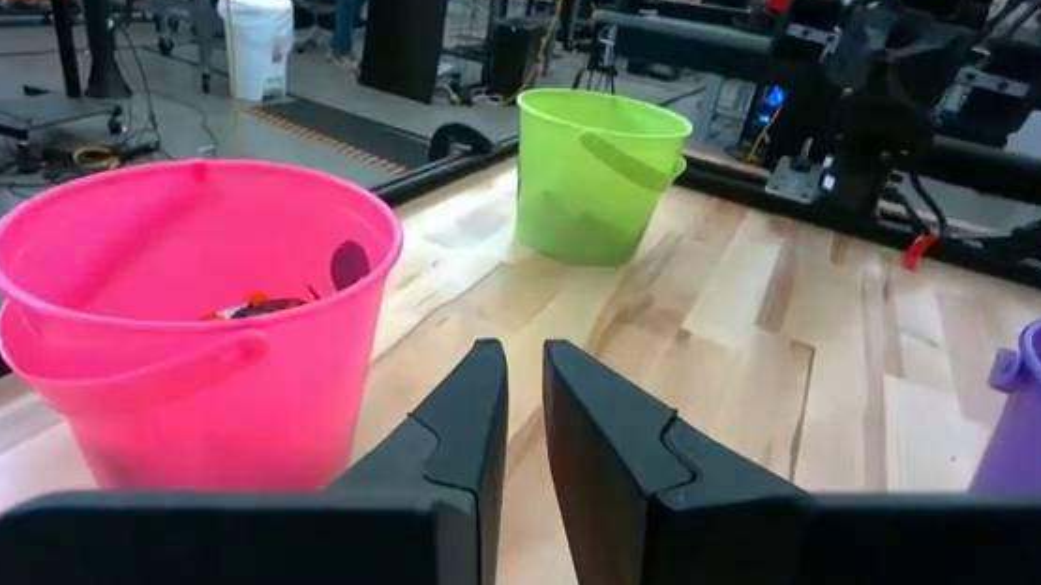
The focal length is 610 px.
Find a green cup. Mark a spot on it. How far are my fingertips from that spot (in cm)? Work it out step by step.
Where the fingertips would meet: at (526, 364), depth: about 11.0 cm
Green cup: at (601, 141), depth: about 43.9 cm
Forward = object depth - fingertip depth = 43.9 - 11.0 = 32.9 cm
Right of the fingertips: about 8.4 cm
Down from the fingertips: about -10.4 cm
Straight-line distance = sqrt(forward^2 + right^2 + down^2) = sqrt(32.9^2 + 8.4^2 + (-10.4)^2) = 35.5 cm
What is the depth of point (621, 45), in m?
1.07
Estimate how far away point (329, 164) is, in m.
3.09
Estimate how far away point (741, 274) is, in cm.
52.3
